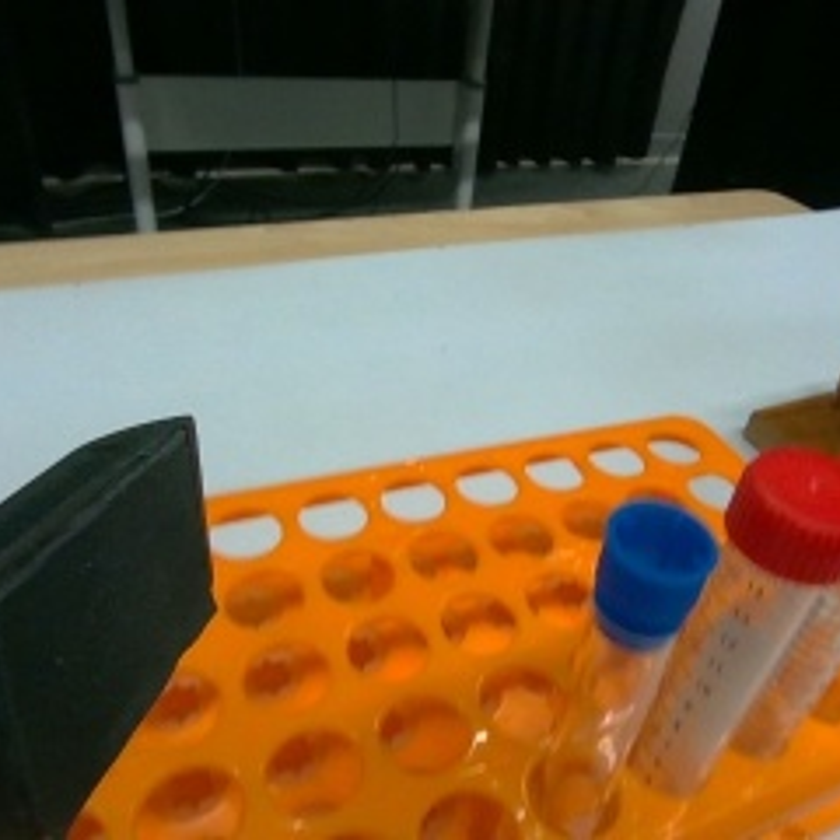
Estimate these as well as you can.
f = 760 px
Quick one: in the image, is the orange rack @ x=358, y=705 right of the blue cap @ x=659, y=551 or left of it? left
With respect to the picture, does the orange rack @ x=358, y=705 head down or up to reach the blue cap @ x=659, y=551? up
